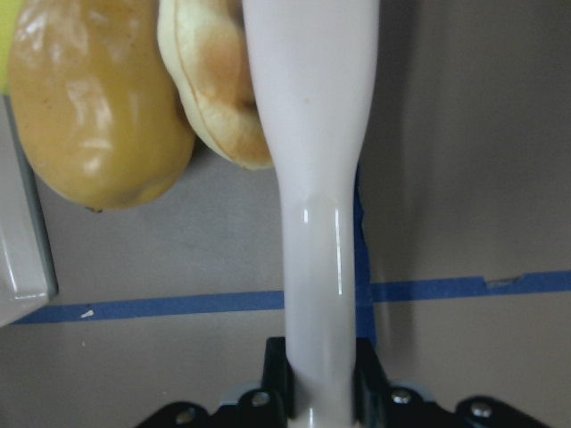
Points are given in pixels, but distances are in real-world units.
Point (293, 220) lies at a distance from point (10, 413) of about 23.2 cm.
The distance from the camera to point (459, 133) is 16.4 cm.
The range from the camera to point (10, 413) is 24.2 cm.
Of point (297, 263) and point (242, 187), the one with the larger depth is point (242, 187).
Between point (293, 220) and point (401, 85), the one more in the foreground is point (293, 220).
